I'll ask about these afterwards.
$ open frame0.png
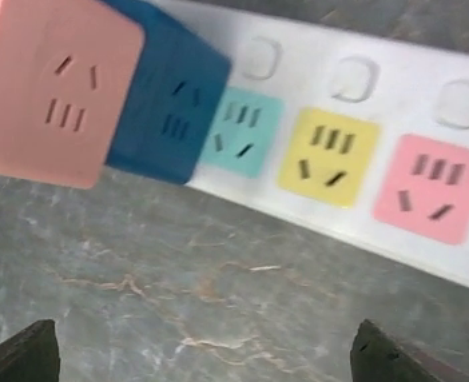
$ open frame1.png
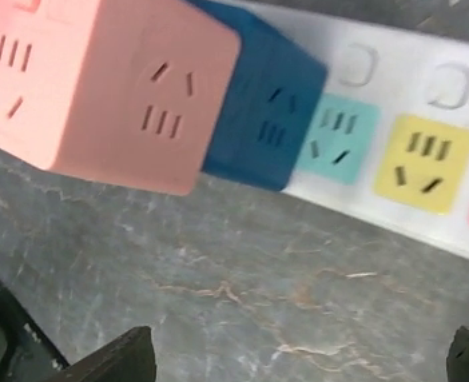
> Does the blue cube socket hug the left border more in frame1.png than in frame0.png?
no
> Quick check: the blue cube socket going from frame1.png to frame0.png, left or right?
left
